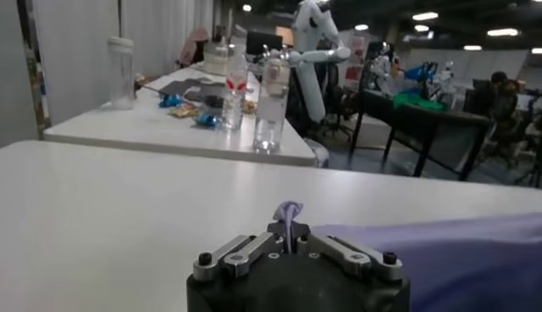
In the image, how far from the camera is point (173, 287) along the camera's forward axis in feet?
0.890

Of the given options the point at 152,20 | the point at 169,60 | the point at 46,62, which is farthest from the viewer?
the point at 169,60

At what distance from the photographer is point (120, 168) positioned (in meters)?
0.482

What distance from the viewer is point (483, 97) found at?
4.303 metres

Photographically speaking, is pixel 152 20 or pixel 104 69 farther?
pixel 152 20

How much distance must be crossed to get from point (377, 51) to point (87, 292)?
6.809 m

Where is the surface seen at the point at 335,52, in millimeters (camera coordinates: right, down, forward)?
(453, -761, 1959)

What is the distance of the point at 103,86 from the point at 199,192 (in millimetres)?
2535

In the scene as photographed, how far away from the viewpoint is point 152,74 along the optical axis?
3.721 m

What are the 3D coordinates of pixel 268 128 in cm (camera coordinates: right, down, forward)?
(-0.8, -7.7, 66.9)

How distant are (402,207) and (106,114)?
0.784 meters

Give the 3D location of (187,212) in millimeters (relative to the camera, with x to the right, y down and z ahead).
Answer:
(-117, 72, 390)

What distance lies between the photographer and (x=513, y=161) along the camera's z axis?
3.809 metres

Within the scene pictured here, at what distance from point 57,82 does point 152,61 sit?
2.028 m

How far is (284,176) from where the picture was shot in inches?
21.71

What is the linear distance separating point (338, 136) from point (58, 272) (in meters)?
4.065

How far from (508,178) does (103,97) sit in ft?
15.084

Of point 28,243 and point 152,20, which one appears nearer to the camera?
point 28,243

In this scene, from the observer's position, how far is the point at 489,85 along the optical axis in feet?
13.748

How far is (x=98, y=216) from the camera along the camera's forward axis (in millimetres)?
353

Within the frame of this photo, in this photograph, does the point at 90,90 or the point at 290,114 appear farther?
the point at 290,114

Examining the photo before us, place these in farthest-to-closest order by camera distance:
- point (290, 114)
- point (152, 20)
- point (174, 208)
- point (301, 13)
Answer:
point (152, 20)
point (290, 114)
point (301, 13)
point (174, 208)

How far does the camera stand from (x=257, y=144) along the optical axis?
27.24 inches
